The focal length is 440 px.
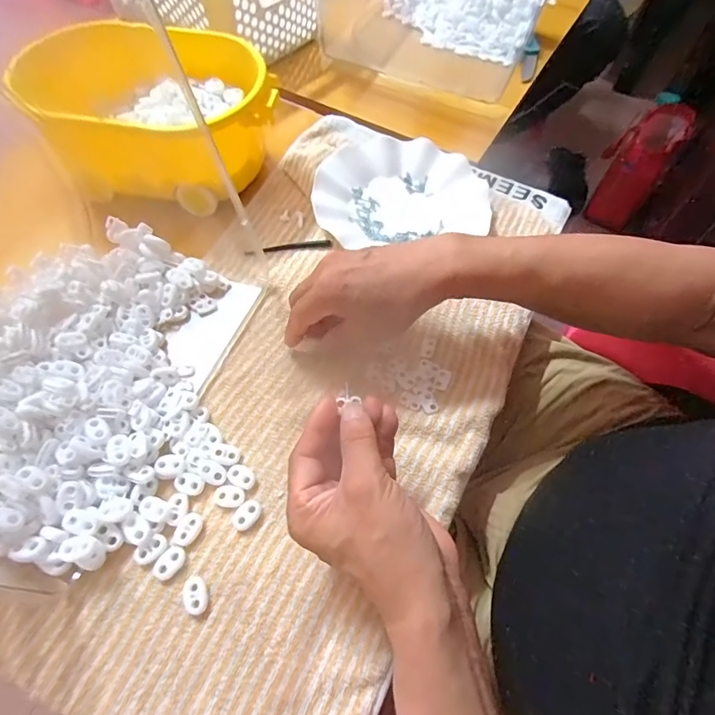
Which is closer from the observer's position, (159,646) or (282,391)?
(159,646)

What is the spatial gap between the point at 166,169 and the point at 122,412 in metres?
0.236

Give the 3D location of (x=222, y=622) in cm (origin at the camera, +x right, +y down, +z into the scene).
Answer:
(-9.0, 17.6, 29.4)

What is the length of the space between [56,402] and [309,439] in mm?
191

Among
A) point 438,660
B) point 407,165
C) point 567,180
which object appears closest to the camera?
point 438,660

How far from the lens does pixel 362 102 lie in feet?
1.929

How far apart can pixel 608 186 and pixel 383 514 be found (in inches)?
47.00

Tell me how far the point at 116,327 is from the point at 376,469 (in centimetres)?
26.7

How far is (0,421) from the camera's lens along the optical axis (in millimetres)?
301

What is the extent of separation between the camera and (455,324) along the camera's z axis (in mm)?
415

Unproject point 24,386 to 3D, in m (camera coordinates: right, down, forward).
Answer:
(-0.243, 0.021, 0.322)

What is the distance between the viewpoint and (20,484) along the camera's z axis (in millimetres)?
292

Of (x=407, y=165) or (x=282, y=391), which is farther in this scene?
(x=407, y=165)

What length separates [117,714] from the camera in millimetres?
269

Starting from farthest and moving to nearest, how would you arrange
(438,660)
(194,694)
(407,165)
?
1. (407,165)
2. (194,694)
3. (438,660)

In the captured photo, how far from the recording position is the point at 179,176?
1.401 ft

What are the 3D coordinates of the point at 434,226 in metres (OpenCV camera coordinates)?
(0.081, -0.139, 0.468)

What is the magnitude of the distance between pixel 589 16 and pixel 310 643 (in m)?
1.134

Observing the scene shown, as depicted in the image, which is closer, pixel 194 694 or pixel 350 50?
pixel 194 694

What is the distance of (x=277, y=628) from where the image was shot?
29.3 centimetres

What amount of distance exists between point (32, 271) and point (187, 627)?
0.297 meters

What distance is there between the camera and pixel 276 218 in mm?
472

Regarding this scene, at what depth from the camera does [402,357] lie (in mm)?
392
